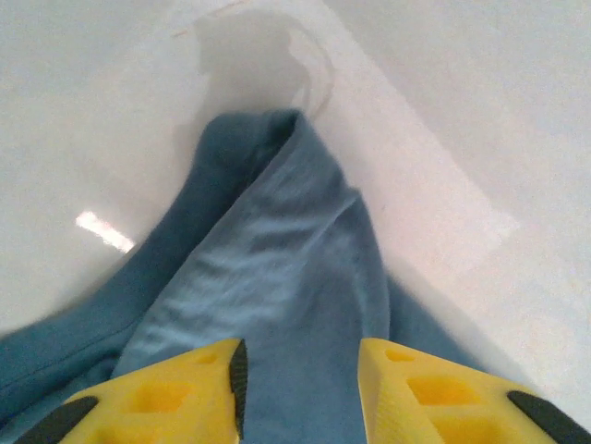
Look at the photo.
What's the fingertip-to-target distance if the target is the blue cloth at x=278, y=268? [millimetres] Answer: 39 mm
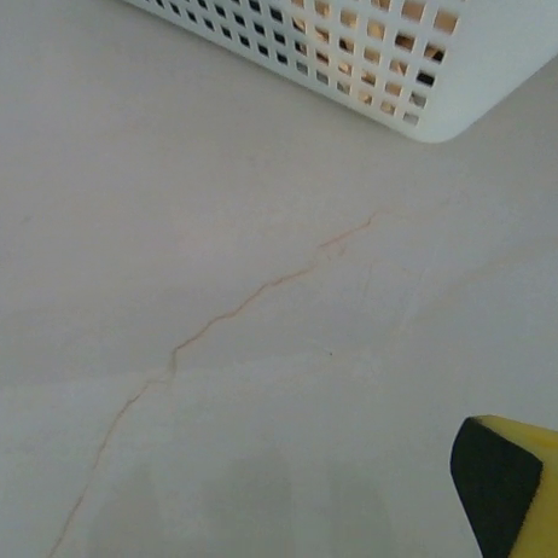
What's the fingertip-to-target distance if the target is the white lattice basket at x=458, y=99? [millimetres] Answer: 148 mm
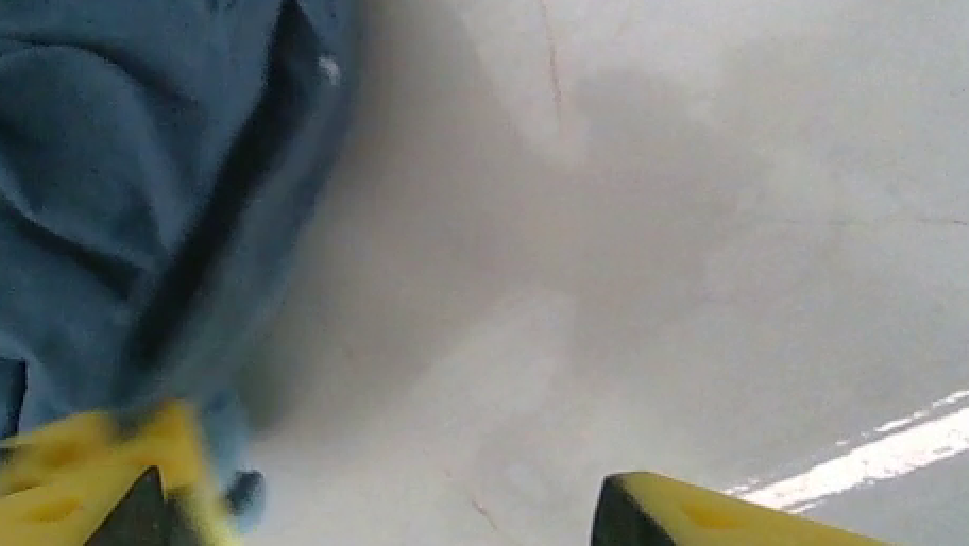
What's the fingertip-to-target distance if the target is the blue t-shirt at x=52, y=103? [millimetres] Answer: 248 mm
